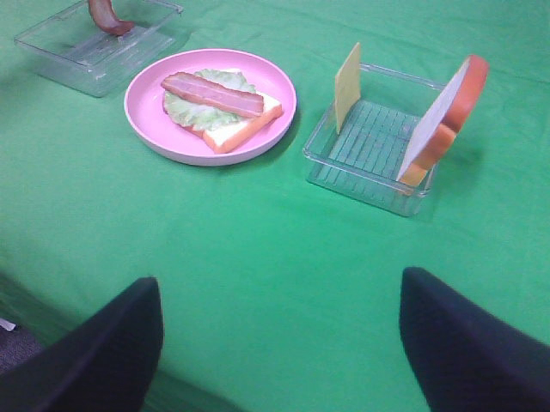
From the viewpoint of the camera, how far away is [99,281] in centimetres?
38.8

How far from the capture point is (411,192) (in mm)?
426

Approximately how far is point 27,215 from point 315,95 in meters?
0.37

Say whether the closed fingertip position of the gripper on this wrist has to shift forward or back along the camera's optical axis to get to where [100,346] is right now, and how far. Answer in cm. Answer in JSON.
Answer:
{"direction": "back", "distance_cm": 3.8}

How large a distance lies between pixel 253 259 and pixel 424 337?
31.1 centimetres

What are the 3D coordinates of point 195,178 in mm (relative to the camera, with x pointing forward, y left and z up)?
(473, 88, 14)

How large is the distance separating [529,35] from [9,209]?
0.79 metres

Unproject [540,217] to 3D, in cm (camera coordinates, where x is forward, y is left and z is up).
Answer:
(46.0, -28.1, -2.9)

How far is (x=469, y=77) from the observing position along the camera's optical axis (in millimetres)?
390

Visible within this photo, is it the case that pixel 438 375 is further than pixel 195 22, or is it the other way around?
pixel 195 22

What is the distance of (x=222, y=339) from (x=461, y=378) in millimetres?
295

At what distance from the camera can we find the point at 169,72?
1.875 ft

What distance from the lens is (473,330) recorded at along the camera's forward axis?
3.34 inches

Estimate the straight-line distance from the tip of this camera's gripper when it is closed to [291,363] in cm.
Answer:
25.2

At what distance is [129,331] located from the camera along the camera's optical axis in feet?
0.31

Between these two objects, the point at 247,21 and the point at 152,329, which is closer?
the point at 152,329

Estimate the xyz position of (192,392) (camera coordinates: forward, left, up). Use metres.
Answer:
(0.342, 0.065, -0.160)

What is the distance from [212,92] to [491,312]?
1.231 ft

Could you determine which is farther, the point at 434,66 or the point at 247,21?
the point at 247,21

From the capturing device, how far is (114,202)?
446 mm

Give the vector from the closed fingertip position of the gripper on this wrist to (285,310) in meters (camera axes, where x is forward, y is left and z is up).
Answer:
(0.256, -0.009, -0.074)

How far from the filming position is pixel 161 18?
686 millimetres

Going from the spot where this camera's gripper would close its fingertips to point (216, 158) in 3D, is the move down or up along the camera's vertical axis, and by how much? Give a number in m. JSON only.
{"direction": "up", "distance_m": 0.066}

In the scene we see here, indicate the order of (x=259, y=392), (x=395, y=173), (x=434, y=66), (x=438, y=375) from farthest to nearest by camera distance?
1. (x=434, y=66)
2. (x=395, y=173)
3. (x=259, y=392)
4. (x=438, y=375)

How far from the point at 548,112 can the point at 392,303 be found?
0.38 m

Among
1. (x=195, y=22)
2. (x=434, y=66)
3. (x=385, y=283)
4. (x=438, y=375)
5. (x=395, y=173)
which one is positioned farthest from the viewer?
(x=195, y=22)

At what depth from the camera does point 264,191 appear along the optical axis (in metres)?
0.46
